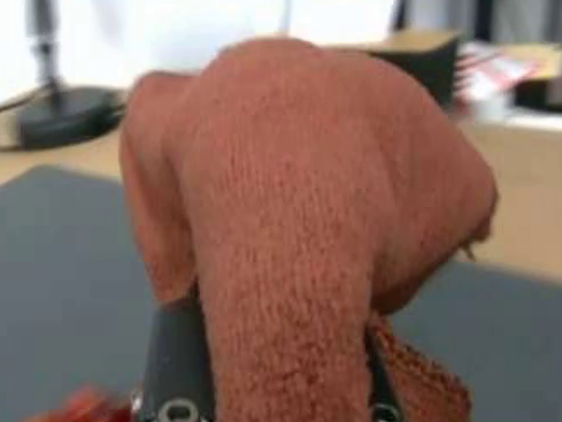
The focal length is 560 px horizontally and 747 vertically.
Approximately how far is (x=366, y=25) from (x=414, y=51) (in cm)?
9.0

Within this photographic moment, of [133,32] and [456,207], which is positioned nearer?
[456,207]

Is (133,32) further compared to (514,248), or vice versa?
(133,32)

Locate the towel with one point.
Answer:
(303, 236)

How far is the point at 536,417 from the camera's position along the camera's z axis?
0.297 meters

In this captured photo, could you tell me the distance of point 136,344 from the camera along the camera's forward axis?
1.179 ft

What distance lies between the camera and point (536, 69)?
1072 millimetres

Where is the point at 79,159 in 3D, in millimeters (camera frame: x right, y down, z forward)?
(-245, -48, 662)

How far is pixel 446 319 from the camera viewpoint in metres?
0.368

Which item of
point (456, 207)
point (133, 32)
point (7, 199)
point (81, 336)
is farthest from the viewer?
point (133, 32)

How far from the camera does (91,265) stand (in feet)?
1.476

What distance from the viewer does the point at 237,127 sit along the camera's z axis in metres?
0.114

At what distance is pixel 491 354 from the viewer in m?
0.338

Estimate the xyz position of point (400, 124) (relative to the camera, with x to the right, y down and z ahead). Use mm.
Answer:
(27, -15, 138)

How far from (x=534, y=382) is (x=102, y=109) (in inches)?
23.01

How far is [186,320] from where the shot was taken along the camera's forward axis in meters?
0.112

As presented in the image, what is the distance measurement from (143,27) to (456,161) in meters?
0.779

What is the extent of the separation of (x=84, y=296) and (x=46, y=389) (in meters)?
0.093
